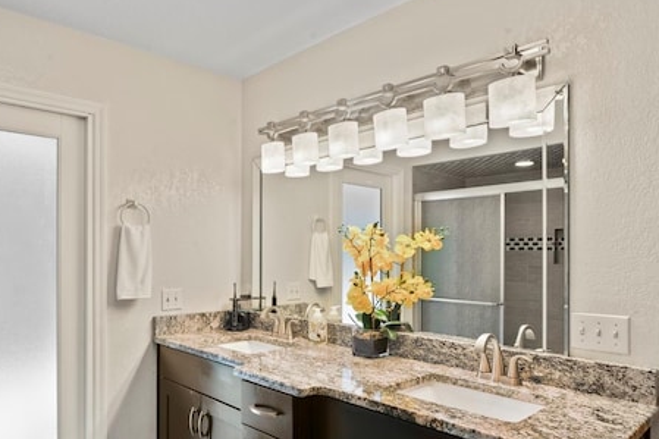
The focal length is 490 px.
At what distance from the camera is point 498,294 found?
184cm

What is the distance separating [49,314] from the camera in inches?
86.9

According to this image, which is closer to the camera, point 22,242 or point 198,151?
point 22,242

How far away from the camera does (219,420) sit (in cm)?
205

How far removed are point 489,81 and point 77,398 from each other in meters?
2.32

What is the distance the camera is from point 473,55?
1932mm

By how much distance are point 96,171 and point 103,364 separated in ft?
3.12

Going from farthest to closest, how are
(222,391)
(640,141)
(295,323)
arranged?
(295,323), (222,391), (640,141)

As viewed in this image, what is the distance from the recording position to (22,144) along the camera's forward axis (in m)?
2.18

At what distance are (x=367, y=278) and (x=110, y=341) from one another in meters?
1.33

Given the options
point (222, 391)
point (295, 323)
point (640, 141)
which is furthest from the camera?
point (295, 323)

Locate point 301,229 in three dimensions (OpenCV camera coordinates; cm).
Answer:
(-15, 6, 261)

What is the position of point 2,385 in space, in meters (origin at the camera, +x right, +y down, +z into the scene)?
(-1.46, 0.74, 2.06)

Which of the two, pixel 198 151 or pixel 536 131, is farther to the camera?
pixel 198 151

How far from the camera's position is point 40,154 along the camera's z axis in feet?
7.31

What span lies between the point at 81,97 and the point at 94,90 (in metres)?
0.08

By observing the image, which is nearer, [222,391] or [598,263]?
[598,263]

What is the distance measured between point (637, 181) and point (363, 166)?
3.69 ft

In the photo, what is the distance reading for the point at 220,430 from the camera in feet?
6.69

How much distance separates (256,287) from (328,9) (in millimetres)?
1513

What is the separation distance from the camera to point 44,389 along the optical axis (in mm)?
2181

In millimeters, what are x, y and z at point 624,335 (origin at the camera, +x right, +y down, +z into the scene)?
(896, 356, 1507)

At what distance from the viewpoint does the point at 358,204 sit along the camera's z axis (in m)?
2.34
